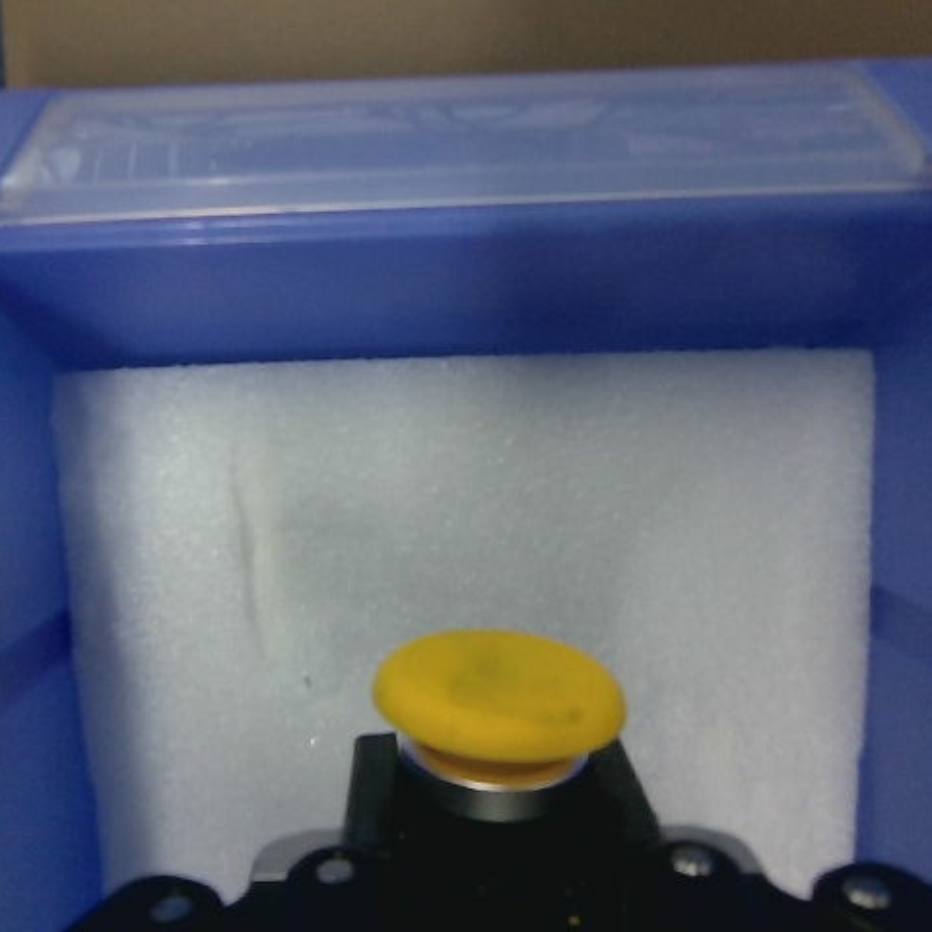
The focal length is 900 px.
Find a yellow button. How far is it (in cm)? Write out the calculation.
Position in the image: (507, 698)
Endpoints: (373, 697), (622, 697)
Size in pixels = 622 - 373 = 249 px
Real size: about 4.1 cm
Depth = focal length * real size / size in pixels = 900 * 4.1 / 249 = 14.8 cm
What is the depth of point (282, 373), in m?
0.188
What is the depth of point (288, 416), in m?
0.188
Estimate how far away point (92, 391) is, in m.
0.188
